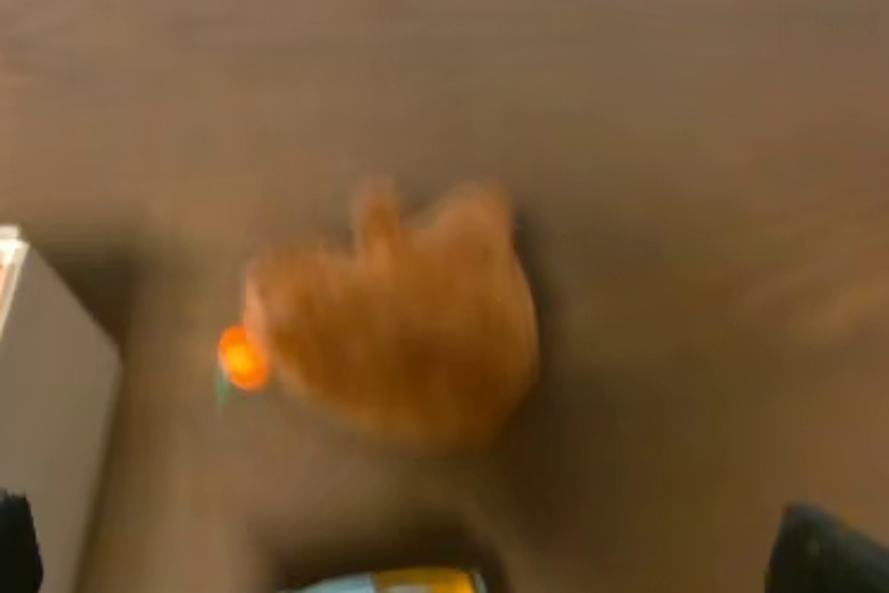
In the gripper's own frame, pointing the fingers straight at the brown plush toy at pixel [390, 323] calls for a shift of 0.002 meters left and 0.060 meters down.
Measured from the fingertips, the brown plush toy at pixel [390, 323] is 0.184 meters away.
